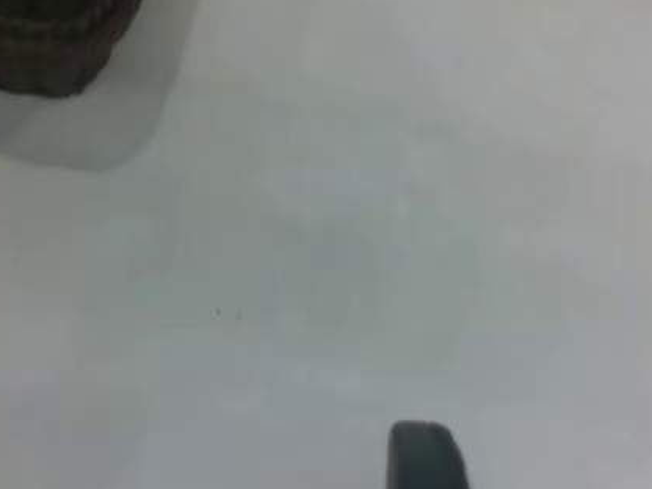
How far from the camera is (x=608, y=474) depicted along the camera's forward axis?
0.435 meters

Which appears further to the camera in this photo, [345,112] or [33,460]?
[345,112]

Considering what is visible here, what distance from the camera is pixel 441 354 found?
450 mm

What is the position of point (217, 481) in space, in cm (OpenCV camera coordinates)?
(-4.7, 10.3, 41.2)

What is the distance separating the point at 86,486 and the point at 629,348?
0.257 meters

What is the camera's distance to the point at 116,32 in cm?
40.4

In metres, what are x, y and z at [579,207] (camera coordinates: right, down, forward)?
(0.126, -0.018, 0.493)

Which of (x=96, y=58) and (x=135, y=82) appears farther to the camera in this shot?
(x=135, y=82)

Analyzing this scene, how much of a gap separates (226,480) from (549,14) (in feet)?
1.030

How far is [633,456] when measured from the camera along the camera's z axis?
44.0cm

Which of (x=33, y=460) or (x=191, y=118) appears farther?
(x=191, y=118)

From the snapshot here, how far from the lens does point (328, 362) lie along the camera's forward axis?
17.38 inches

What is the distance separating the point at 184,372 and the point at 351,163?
13.9cm

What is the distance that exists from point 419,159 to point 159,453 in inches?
7.84

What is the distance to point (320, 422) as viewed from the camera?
429 mm

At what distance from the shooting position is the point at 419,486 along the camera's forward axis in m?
0.106

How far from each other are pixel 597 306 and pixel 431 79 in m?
0.147

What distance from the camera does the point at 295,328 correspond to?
447 millimetres

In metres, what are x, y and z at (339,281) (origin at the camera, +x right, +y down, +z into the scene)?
(0.006, 0.018, 0.460)

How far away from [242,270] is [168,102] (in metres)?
0.103

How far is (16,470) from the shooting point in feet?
1.324
